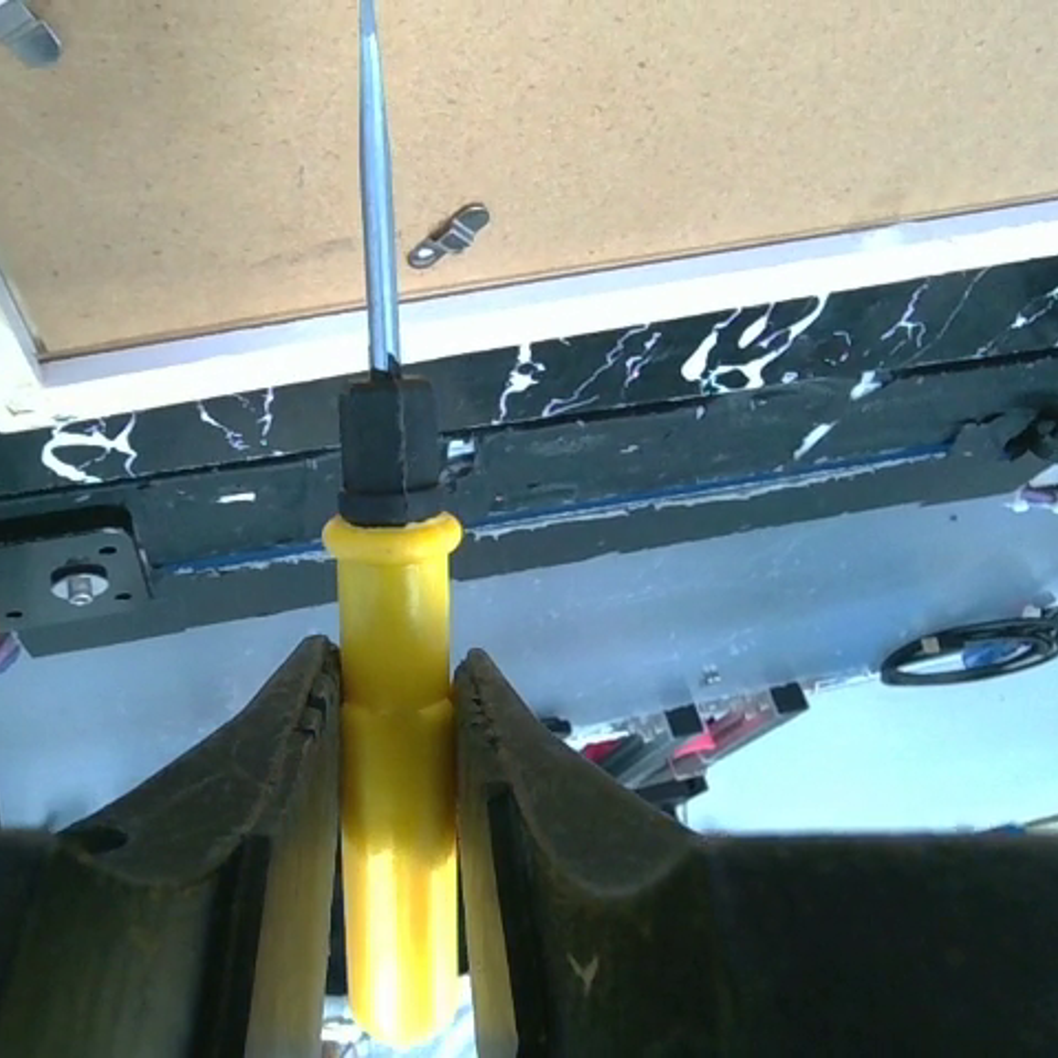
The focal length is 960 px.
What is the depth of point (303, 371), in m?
0.24
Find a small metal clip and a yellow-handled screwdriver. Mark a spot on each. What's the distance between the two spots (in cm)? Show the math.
Small metal clip: pixel (450, 241), depth ≈ 21.8 cm
Yellow-handled screwdriver: pixel (391, 534), depth ≈ 12.4 cm
Gap across the image ≈ 6.8 cm
Depth gap = 21.8 − 12.4 = 9.4 cm
Straight-line distance = √(gap across the image² + depth gap²) = √(6.8² + 9.4²) = 11.6 cm
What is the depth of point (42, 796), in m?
0.61
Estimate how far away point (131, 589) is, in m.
0.37
